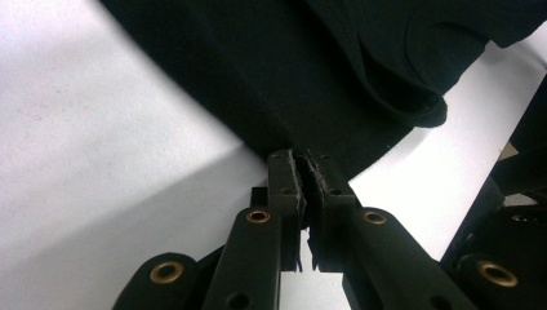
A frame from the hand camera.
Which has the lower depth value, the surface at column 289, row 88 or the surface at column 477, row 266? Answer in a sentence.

In this photo, of the surface at column 289, row 88 and the surface at column 477, row 266, the one closer to the camera is the surface at column 477, row 266.

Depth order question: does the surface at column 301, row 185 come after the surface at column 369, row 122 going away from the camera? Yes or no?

no

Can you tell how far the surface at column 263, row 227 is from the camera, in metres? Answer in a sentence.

The camera sees the surface at column 263, row 227 at a depth of 0.065 m.

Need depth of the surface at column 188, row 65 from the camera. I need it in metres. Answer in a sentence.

The surface at column 188, row 65 lies at roughly 0.109 m from the camera.

